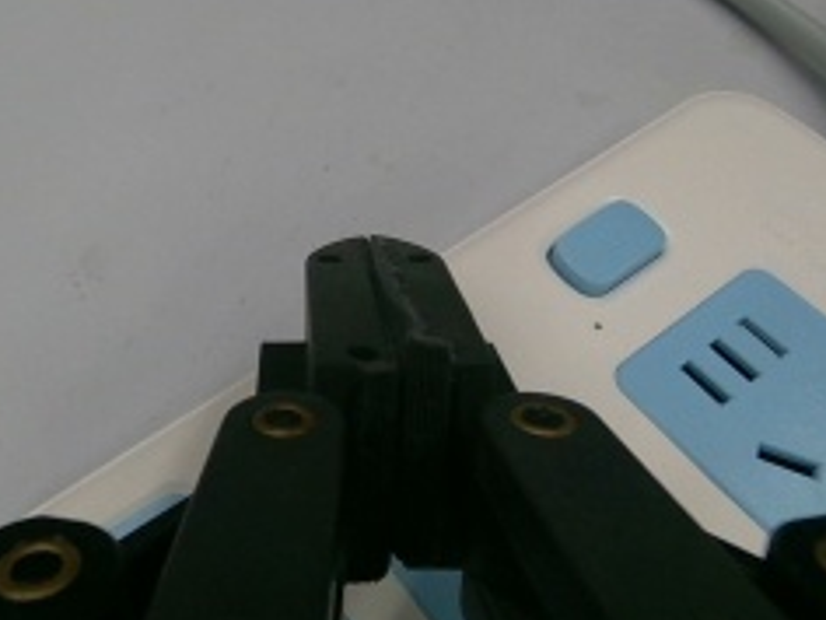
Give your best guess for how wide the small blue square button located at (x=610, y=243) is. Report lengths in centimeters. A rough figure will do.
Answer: 1
